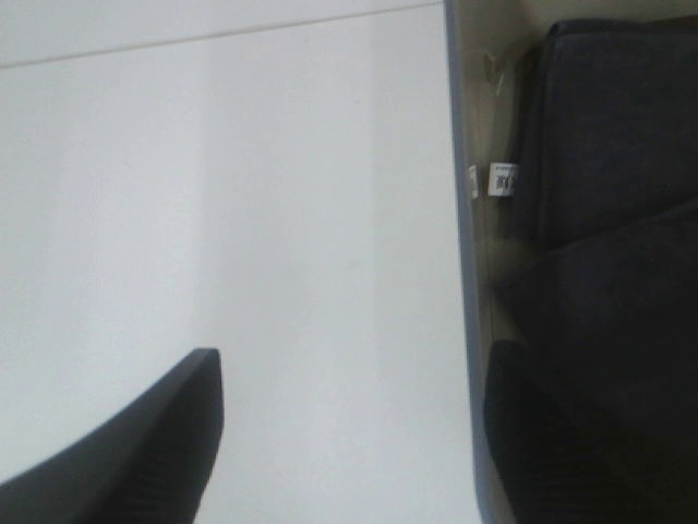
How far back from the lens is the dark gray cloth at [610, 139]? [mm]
391 mm
